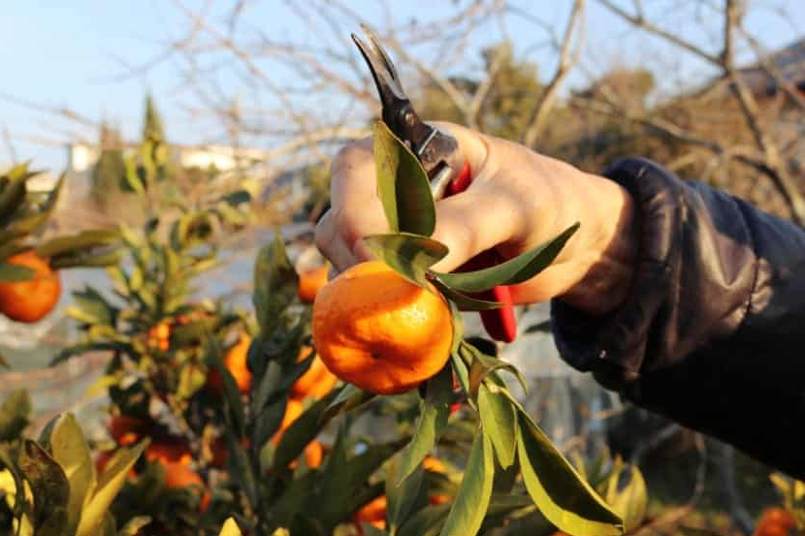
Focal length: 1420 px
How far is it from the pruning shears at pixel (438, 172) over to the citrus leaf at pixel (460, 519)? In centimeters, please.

21.7 centimeters

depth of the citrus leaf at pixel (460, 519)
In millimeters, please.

581 millimeters

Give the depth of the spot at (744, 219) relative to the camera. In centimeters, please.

98.7 centimeters

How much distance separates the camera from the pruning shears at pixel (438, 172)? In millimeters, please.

728 millimeters

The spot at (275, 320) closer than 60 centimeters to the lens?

Nope

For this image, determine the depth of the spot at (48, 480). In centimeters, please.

71.6 centimeters

